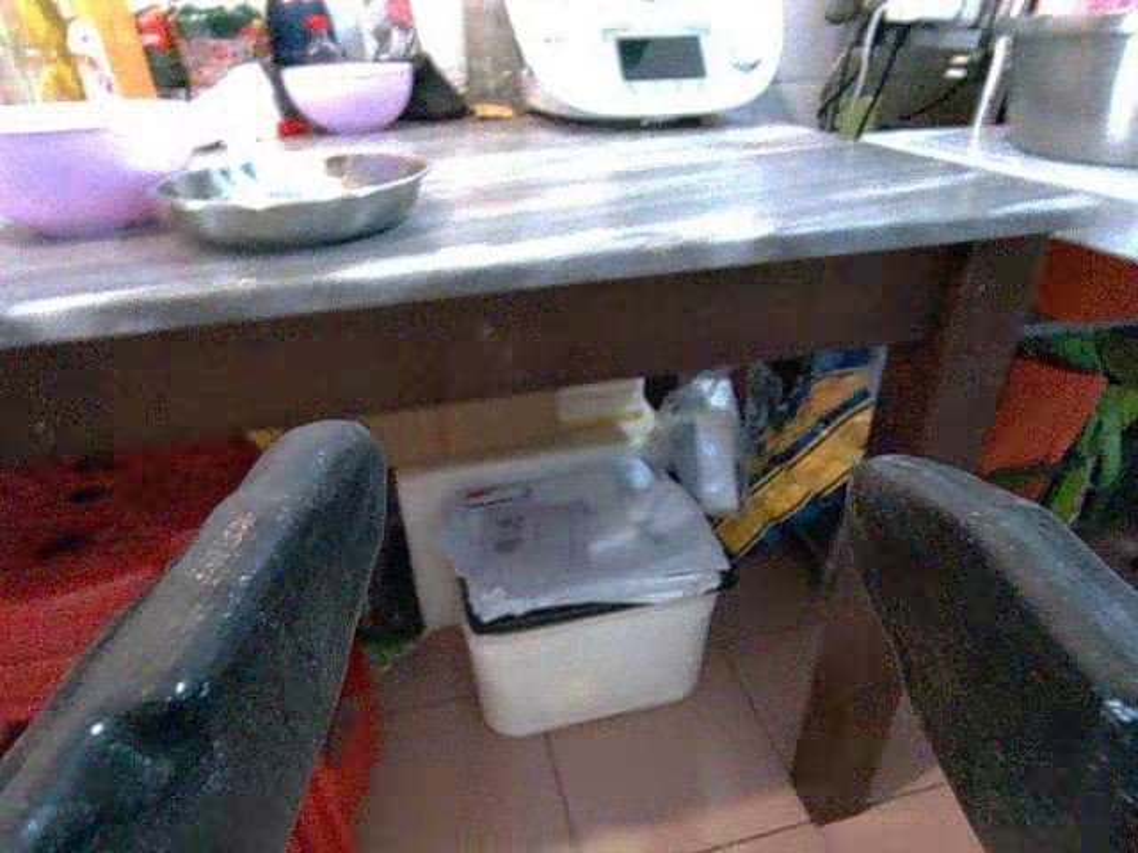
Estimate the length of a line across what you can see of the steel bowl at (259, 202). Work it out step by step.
Physical size ≈ 13.3 cm
Edge pixels: (165, 210), (417, 191)
Apparent size = sqrt((417 - 165)^2 + (210 - 191)^2) = 253 px
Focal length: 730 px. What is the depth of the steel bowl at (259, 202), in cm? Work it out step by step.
Depth = focal length * physical size / apparent size = 730 * 13.3 / 253 = 38.4 cm
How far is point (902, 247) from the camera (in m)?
0.468
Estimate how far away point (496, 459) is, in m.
0.971
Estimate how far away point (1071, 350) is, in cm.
99.7
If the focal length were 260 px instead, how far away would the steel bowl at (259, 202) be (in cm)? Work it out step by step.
Depth = focal length * physical size / apparent size = 260 * 13.3 / 253 = 13.7 cm
